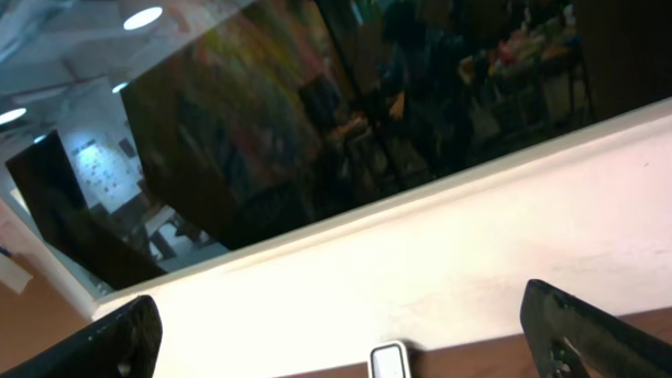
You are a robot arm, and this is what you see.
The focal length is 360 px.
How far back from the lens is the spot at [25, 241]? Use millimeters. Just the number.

921

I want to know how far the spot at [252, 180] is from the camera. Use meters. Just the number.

0.783

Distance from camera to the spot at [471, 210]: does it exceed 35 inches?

no

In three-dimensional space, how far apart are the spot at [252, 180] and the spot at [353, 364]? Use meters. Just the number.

0.521

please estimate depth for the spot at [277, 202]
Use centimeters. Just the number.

79.6

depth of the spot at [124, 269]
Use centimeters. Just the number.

95.9

